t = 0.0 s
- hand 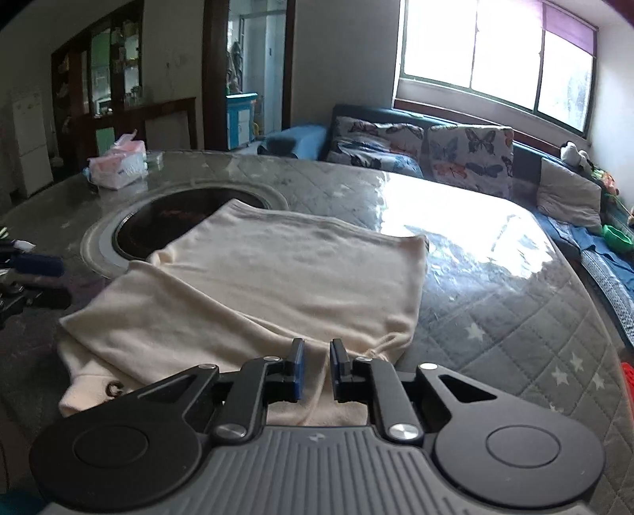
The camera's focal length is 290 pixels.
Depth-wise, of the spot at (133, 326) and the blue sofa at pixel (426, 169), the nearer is the spot at (133, 326).
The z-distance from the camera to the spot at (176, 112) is 214 cm.
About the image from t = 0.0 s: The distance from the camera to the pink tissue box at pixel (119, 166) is 47 cm.
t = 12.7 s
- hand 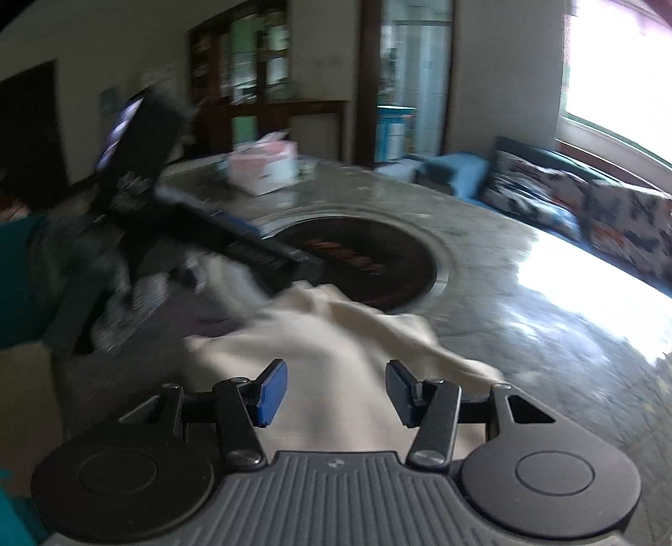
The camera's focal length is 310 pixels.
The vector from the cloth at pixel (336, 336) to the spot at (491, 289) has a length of 20 cm.
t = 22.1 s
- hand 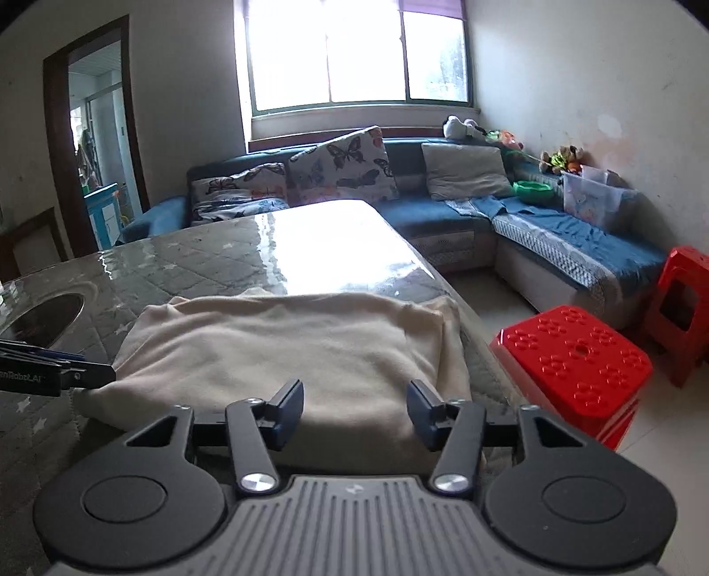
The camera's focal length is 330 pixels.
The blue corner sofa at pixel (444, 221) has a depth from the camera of 159 cm.
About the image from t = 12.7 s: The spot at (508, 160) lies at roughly 156 cm from the camera.
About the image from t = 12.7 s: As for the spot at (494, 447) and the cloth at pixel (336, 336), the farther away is the cloth at pixel (336, 336).
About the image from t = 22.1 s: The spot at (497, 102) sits 227 cm from the camera.
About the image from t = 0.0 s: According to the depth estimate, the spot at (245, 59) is 340 cm from the camera.
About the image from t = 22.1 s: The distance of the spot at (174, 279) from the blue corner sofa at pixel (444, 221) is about 143 cm.
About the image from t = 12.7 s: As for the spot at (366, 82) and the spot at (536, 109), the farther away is the spot at (366, 82).
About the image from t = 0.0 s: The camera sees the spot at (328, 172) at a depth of 57 cm.
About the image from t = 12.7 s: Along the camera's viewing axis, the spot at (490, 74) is 151 cm out.
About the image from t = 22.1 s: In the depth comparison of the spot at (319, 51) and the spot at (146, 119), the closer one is the spot at (146, 119).
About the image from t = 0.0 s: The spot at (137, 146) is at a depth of 62 cm.
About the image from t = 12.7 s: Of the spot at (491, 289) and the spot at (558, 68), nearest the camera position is the spot at (491, 289).
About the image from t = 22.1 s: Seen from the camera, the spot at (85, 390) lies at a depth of 17 cm.
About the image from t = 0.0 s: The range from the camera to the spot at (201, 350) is 20 cm.
